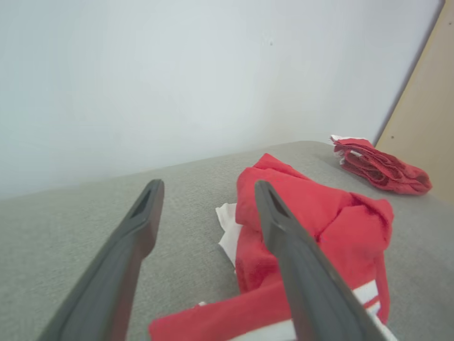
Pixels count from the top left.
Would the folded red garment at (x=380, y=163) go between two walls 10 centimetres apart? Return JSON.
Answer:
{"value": true}
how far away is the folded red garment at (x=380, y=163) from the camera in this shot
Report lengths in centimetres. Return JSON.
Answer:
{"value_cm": 37.4}
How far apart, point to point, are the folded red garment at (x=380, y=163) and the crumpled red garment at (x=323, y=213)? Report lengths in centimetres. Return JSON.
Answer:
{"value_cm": 30.4}
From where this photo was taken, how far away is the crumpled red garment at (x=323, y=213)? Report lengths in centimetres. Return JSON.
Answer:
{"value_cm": 16.0}
